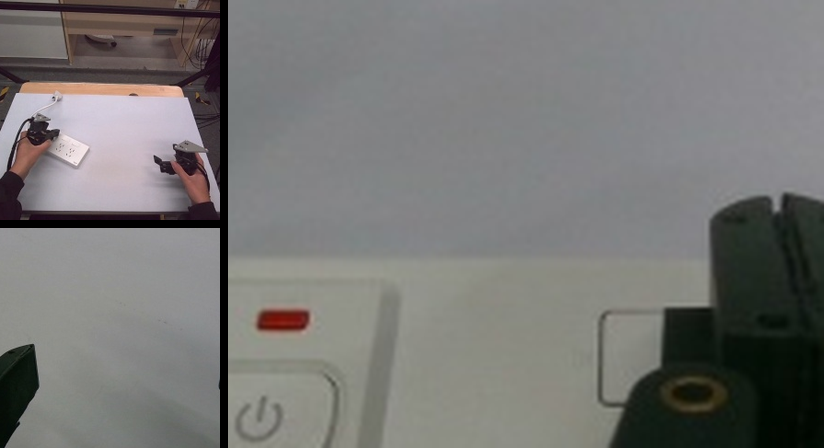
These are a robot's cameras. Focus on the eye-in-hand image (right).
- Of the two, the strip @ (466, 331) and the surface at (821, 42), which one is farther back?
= surface at (821, 42)
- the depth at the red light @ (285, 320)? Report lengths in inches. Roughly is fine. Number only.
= 5
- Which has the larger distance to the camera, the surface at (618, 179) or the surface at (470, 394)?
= surface at (618, 179)
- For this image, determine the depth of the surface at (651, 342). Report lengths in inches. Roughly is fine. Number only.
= 4
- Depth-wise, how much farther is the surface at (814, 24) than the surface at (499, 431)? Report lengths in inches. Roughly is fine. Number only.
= 2
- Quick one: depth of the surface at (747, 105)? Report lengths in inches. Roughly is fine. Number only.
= 6
